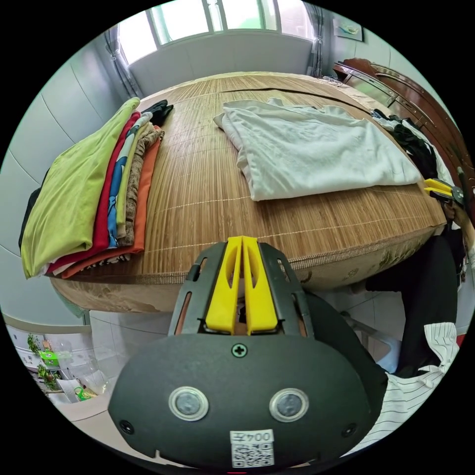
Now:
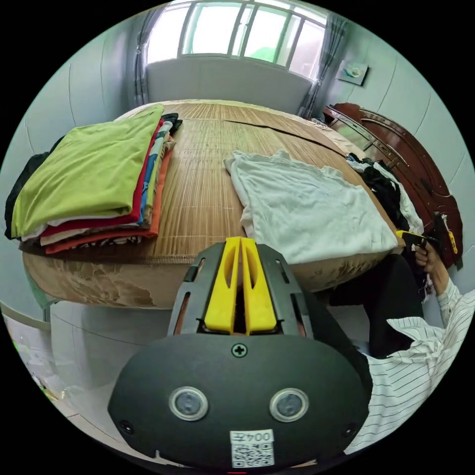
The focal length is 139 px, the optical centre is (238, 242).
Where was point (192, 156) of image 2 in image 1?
[181, 140]
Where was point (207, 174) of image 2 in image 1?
[197, 158]
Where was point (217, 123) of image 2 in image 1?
[212, 97]
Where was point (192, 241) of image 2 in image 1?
[179, 252]
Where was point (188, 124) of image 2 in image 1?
[180, 106]
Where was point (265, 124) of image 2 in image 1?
[270, 87]
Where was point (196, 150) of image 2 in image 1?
[187, 132]
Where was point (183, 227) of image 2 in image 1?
[170, 235]
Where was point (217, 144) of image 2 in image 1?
[211, 118]
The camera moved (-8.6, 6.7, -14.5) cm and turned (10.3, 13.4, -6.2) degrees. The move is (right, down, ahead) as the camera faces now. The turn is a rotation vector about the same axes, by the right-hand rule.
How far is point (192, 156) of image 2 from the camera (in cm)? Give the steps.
Same point in image 1: (181, 140)
Lens distortion: too large to triangulate
Depth ≈ 69.1 cm
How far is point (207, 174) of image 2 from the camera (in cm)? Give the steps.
Same point in image 1: (197, 158)
Lens distortion: too large to triangulate
Depth ≈ 62.1 cm
